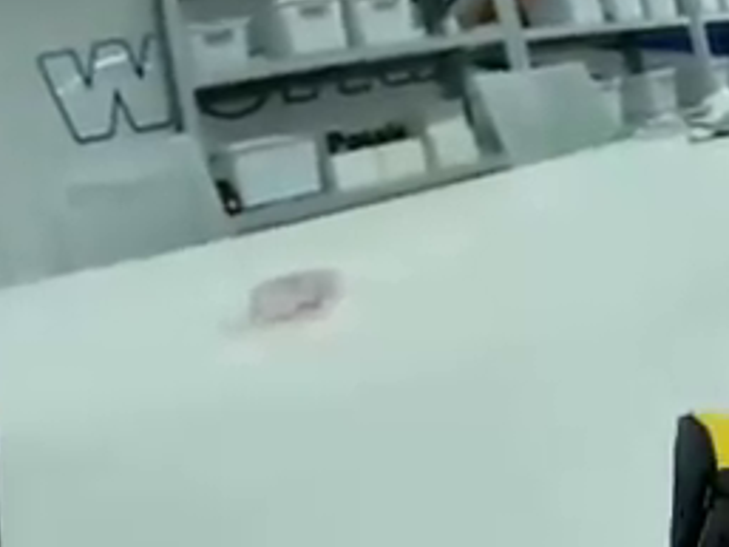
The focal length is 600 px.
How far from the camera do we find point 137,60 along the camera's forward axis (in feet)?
9.19

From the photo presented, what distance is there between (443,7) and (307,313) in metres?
3.33

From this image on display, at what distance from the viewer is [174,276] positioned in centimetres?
84.3

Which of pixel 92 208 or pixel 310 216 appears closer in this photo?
pixel 92 208

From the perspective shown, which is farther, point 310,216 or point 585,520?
point 310,216

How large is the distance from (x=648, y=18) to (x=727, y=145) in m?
2.74

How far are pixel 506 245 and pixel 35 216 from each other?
105.91 inches

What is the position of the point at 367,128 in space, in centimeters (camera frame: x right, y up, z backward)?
(1.8, 79.5, -324.5)

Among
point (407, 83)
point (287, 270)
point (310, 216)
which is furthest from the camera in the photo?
point (407, 83)

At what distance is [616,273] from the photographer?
408 mm

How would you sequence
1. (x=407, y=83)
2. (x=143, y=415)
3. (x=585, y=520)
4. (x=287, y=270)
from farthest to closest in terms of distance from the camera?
(x=407, y=83), (x=287, y=270), (x=143, y=415), (x=585, y=520)

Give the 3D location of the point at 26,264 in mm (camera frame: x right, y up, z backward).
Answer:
(-1643, -12, -2615)

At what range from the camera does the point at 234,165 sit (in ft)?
8.63

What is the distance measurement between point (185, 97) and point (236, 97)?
0.73m

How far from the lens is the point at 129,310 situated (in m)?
0.64

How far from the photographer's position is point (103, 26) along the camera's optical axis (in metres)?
2.69

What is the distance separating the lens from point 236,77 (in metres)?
2.36

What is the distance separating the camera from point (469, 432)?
244 mm

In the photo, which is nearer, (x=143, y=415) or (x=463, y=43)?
(x=143, y=415)

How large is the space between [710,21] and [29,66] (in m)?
4.20

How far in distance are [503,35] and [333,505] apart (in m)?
2.92

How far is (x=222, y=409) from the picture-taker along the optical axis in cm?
31.5

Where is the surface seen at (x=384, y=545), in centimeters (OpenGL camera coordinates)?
(0.7, -8.8, -17.8)
